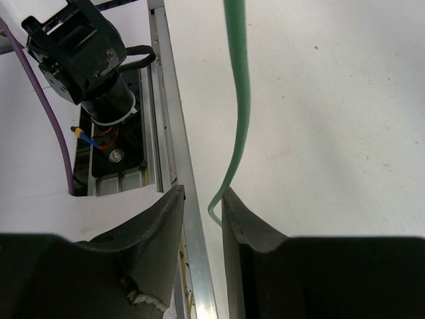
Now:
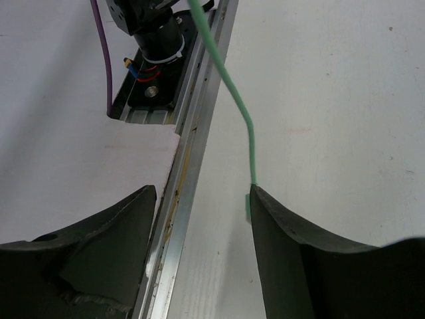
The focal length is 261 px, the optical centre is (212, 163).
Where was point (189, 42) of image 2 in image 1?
[138, 95]
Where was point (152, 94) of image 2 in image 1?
[118, 158]
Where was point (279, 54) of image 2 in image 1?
[232, 88]
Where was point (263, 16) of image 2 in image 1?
[201, 55]
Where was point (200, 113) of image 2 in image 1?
[176, 163]
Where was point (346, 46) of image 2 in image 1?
[287, 69]
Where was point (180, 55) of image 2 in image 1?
[135, 111]
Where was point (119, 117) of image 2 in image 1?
[86, 193]
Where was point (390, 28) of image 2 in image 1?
[316, 47]
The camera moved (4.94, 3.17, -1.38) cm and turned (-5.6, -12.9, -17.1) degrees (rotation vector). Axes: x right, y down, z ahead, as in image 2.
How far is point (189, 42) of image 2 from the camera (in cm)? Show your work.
In image 1: (138, 95)
Lens distortion: small
With the camera's turn undone = (138, 95) rotated by (5.6, 12.9, 17.1) degrees = (223, 59)
Shift in x = 223 - 189 = 34 px
Pixels from centre = 223 - 212 = 11 px
Depth = (focal length * move right - pixels from centre * move ahead) / shift = (261 * 4.94 - 11 * (-1.38)) / 34 = (1289.34 - (-15.18)) / 34 = 1304.52 / 34 = 38.4 cm
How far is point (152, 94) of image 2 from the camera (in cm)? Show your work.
In image 1: (118, 158)
Lens distortion: small
With the camera's turn undone = (118, 158) rotated by (5.6, 12.9, 17.1) degrees = (188, 116)
Shift in x = 188 - 152 = 36 px
Pixels from centre = 188 - 212 = -24 px
Depth = (focal length * move right - pixels from centre * move ahead) / shift = (261 * 4.94 - (-24) * (-1.38)) / 36 = (1289.34 - 33.12) / 36 = 1256.22 / 36 = 34.9 cm
